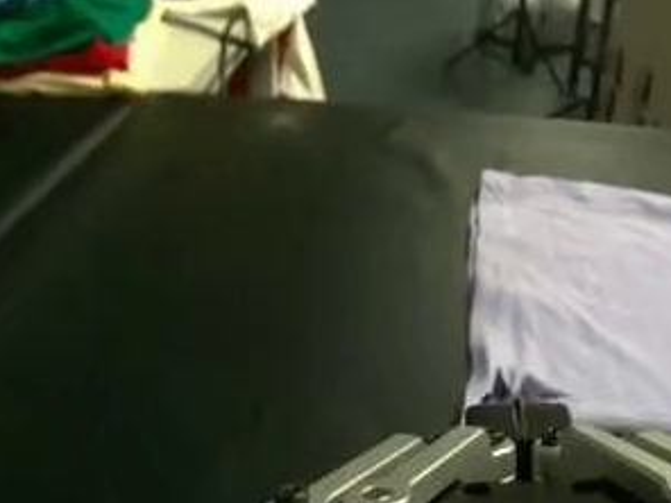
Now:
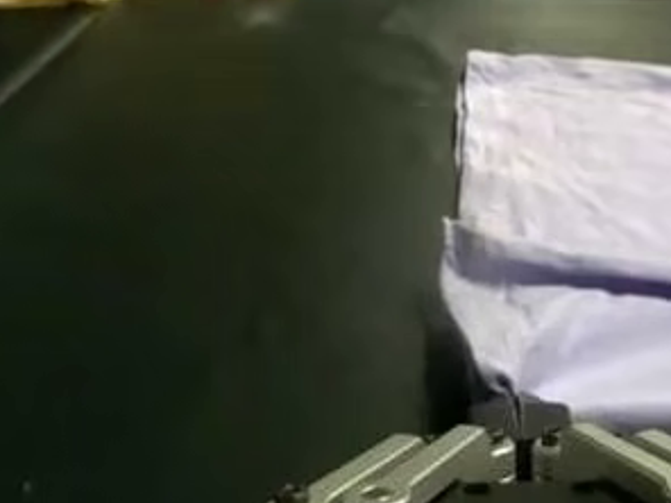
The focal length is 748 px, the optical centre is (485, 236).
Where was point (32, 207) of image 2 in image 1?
[68, 294]
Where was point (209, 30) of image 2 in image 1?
[235, 128]
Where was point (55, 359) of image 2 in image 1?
[81, 439]
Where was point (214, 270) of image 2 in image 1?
[223, 366]
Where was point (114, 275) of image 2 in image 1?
[136, 364]
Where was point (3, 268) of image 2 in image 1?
[40, 351]
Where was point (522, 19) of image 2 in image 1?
[519, 139]
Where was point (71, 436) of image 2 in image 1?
out of view
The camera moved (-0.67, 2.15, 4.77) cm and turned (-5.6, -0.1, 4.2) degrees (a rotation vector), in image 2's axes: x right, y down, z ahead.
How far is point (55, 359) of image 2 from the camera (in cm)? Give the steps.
Same point in image 1: (81, 439)
Lens distortion: small
With the camera's turn undone = (81, 439) rotated by (5.6, 0.1, -4.2) degrees = (105, 390)
Parallax in x = 105 - 55 = 50 px
Pixels from centre = 105 - 485 = -380 px
Depth = (focal length * move right - pixels from centre * move ahead) / parallax = (748 * (-0.67) - (-380) * 4.77) / 50 = (-501.16 - (-1812.6)) / 50 = 1311.44 / 50 = 26.2 cm
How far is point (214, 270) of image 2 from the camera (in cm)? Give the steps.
Same point in image 1: (223, 366)
Lens distortion: small
With the camera's turn undone = (223, 366) rotated by (5.6, 0.1, -4.2) degrees = (235, 310)
Parallax in y = 310 - 270 = 40 px
Pixels from centre = 310 - 236 = 74 px
Depth = (focal length * move down - pixels from centre * move ahead) / parallax = (748 * 2.15 - 74 * 4.77) / 40 = (1608.2 - 352.98) / 40 = 1255.22 / 40 = 31.4 cm
